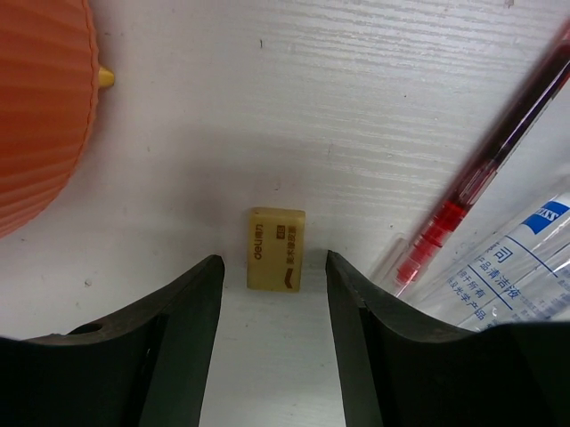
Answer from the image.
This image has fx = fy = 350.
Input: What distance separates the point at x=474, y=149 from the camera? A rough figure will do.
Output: 5 inches
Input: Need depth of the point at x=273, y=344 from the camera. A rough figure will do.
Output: 7 inches
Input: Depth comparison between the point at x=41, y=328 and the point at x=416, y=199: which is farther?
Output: the point at x=41, y=328
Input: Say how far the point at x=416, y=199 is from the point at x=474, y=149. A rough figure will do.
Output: 1 inch
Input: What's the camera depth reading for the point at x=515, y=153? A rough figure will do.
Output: 5 inches
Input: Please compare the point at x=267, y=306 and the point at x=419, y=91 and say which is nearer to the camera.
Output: the point at x=419, y=91
